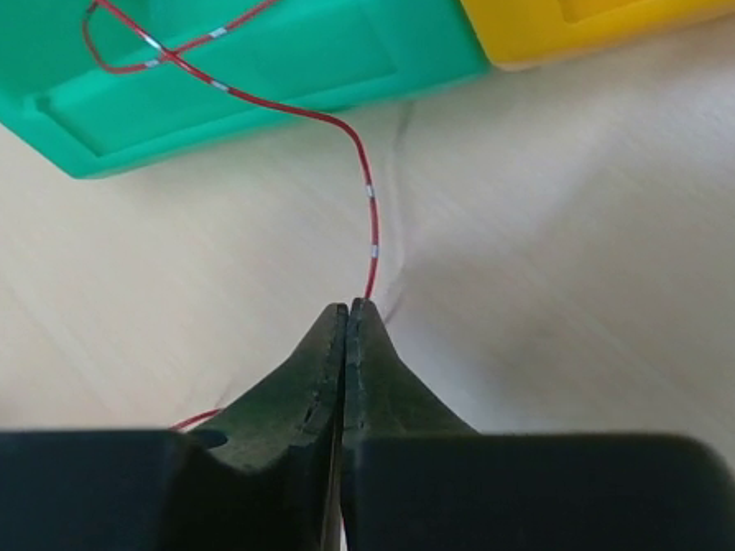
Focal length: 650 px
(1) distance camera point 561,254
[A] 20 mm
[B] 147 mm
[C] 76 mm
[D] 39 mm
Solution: B
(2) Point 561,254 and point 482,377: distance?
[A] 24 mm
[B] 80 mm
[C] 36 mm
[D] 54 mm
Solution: C
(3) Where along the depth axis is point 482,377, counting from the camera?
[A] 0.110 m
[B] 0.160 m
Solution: B
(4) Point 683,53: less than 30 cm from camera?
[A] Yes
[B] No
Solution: A
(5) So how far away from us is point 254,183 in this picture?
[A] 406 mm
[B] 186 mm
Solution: B
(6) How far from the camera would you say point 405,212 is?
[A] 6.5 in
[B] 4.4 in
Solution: A
